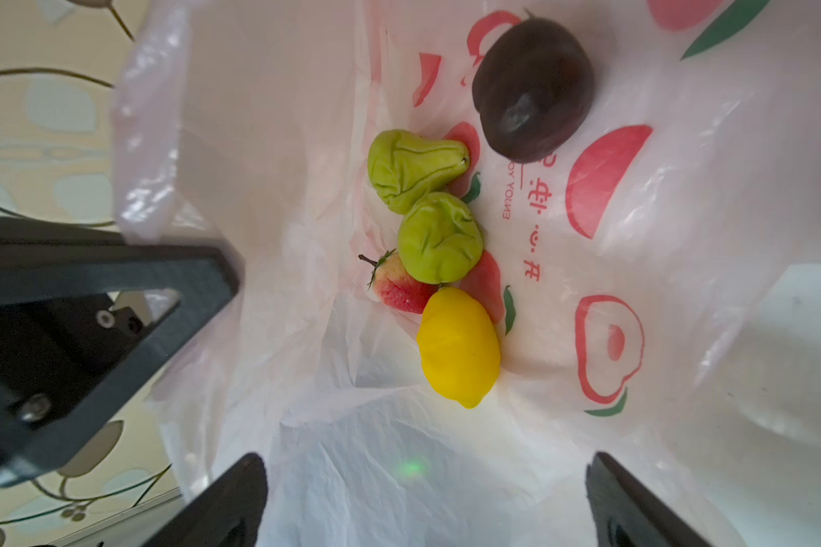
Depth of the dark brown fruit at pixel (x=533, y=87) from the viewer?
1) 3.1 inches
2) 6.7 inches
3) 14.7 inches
2

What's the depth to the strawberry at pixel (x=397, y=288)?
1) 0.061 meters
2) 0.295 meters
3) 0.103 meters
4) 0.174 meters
2

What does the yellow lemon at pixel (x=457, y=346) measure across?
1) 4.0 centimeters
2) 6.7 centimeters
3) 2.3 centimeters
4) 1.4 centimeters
2

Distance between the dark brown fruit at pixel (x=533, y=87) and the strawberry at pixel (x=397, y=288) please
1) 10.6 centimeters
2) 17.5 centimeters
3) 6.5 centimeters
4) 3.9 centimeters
2

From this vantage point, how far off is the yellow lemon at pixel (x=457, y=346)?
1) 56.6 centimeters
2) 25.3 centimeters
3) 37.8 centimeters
2

